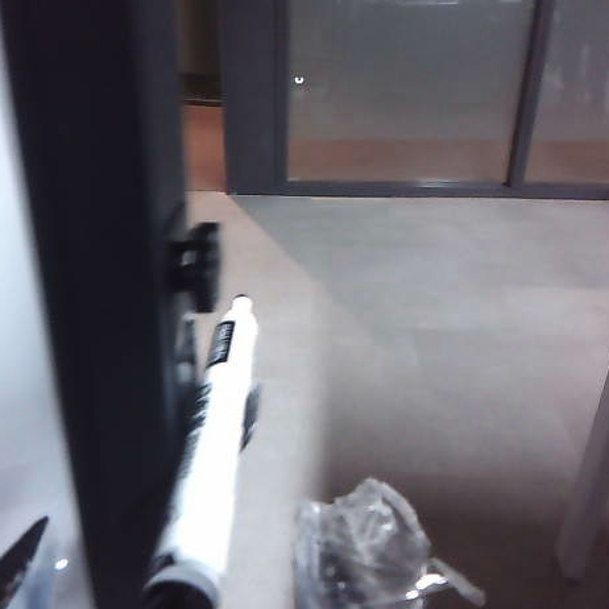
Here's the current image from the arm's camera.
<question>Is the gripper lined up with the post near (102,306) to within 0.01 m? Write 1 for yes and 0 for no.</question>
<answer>0</answer>
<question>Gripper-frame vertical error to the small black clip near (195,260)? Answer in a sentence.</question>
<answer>In end-effector coordinates, the vertical delta from the gripper's pointing axis to the small black clip near (195,260) is 0.012 m up.</answer>
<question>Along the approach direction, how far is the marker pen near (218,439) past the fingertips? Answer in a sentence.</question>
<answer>The marker pen near (218,439) lies ahead of the gripper tips, along the gripper axis, by 0.054 m.</answer>
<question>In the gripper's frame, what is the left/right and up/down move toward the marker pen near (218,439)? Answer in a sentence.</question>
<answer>In the end effector's frame, pointing the fingers straight at the marker pen near (218,439) calls for a shift of 0.003 m right and 0.037 m down.</answer>
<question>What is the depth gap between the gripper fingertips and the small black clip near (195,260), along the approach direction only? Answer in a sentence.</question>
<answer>The remaining forward travel before the fingers are even with the small black clip near (195,260) is 0.066 m.</answer>
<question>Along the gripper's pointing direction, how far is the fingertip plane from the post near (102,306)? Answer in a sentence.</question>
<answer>The approach depth from the fingertips to the post near (102,306) is about 0.060 m.</answer>
